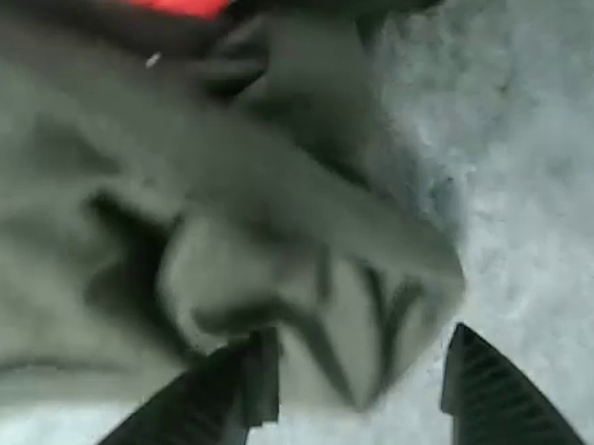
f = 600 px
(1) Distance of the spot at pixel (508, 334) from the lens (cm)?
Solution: 18.0 cm.
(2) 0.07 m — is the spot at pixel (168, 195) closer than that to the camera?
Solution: No.
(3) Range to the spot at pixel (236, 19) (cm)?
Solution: 11.9 cm.
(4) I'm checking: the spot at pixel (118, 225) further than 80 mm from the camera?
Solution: Yes.
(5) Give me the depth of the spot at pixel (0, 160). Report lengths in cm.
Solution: 11.0 cm.
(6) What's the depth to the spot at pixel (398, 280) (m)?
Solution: 0.171 m.
